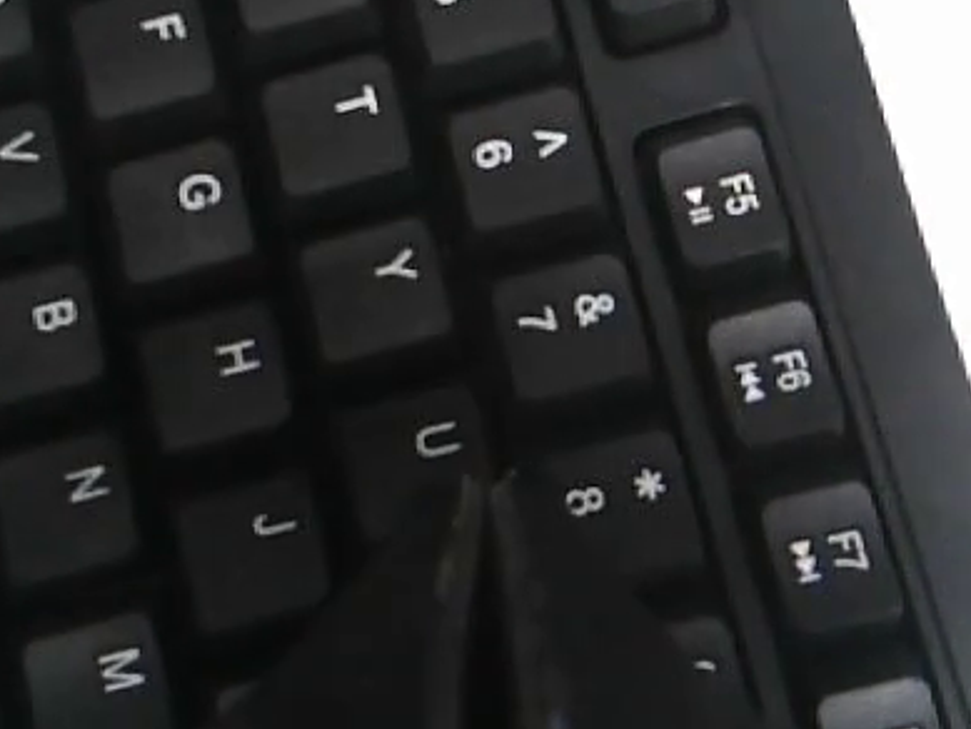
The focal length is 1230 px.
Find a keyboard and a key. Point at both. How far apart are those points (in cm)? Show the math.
Keyboard: pixel (258, 141), depth ≈ 13.7 cm
Key: pixel (63, 495), depth ≈ 13.1 cm
Offset across the image ≈ 4.3 cm
Depth offset = 13.7 - 13.1 = 0.6 cm
Distance = √(offset across the image² + depth offset²) = √(4.3² + 0.6²) = 4.3 cm
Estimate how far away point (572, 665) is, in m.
0.08
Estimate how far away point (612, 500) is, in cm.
12.6
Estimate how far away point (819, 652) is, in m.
0.12
